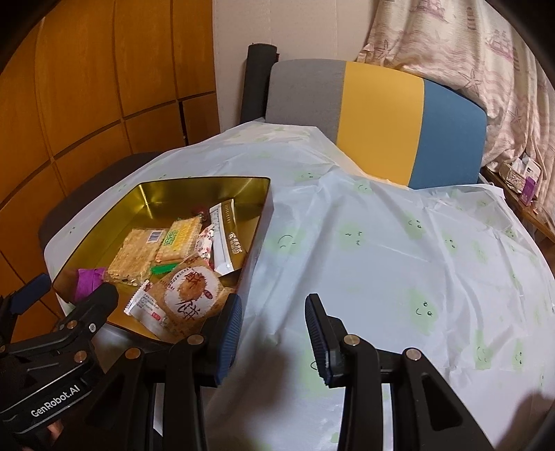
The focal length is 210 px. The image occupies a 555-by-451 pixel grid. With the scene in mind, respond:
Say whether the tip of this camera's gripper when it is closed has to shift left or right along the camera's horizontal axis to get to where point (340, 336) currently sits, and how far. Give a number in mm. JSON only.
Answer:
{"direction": "right", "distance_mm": 30}

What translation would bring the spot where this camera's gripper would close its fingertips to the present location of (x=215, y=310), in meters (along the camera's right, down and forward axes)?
(-0.051, 0.024, 0.046)

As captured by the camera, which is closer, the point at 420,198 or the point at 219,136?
the point at 420,198

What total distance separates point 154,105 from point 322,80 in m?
0.847

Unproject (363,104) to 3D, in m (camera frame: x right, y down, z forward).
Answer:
(0.407, -0.611, 0.744)

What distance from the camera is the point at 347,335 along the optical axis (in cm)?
8.5

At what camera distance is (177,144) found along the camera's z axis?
108.0cm

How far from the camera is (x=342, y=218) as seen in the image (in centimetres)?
33.6

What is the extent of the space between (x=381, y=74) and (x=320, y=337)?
1.066 m

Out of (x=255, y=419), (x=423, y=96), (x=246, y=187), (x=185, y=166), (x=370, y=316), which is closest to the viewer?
(x=255, y=419)

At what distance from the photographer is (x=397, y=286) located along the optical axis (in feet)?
0.781

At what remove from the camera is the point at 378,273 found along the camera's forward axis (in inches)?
10.03

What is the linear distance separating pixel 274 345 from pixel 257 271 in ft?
0.313

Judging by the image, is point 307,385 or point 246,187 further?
point 246,187

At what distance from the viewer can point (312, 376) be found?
0.548 feet

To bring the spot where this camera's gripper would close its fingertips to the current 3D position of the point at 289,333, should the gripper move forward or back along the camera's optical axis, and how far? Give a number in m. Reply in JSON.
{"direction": "forward", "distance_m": 0.072}

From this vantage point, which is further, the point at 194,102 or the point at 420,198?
the point at 194,102

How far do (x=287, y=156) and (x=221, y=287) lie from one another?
0.450m

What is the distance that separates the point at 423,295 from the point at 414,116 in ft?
2.863

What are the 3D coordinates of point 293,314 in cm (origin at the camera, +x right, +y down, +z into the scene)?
(2.3, 7.7, 21.8)

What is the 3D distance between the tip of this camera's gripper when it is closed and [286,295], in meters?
0.110

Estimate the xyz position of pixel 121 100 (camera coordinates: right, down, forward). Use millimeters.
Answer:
(-687, -641, 623)

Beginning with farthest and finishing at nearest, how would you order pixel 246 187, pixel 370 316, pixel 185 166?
1. pixel 185 166
2. pixel 246 187
3. pixel 370 316

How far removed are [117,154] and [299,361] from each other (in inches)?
41.93

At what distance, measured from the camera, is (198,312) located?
0.173m

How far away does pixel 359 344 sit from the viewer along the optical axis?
7.8 centimetres

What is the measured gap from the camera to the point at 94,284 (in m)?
0.215
